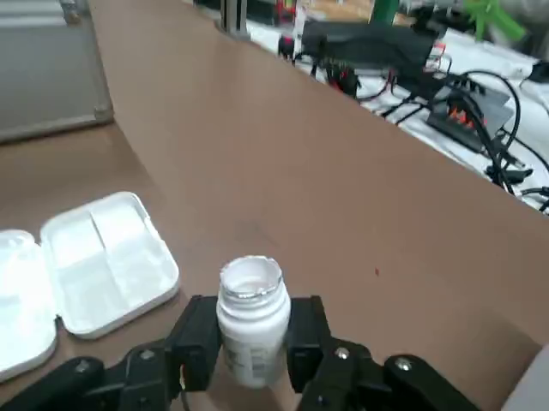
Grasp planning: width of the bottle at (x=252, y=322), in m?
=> 0.026
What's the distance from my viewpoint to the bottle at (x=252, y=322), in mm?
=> 117
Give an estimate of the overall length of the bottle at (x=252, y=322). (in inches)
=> 2.1
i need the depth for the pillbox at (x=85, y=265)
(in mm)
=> 234
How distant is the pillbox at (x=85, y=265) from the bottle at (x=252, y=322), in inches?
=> 6.8
